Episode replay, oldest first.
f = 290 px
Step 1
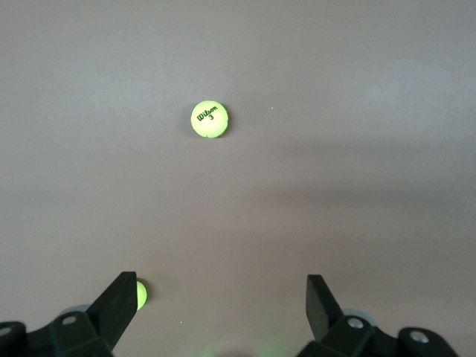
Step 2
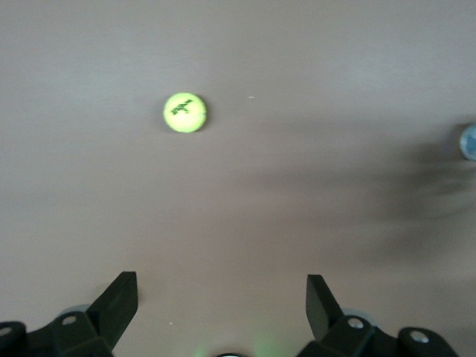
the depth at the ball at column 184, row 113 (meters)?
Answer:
Around 0.478 m.
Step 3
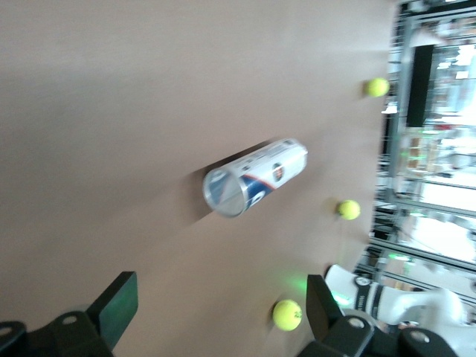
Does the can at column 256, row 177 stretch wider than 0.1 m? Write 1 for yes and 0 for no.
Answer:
0
